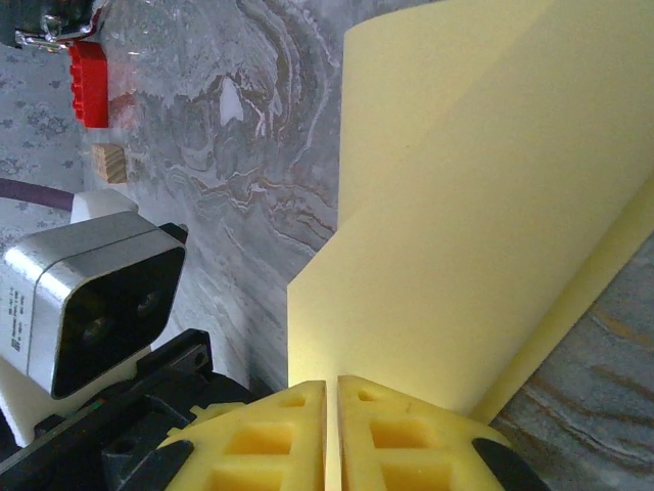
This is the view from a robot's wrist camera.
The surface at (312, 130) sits 12 centimetres from the camera.
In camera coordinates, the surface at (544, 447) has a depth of 7 centimetres.
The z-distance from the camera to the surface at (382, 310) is 8 centimetres.
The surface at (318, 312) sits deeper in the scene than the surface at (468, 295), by 3 centimetres.
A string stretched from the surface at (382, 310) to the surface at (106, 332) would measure 8 centimetres.
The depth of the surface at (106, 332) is 11 centimetres.
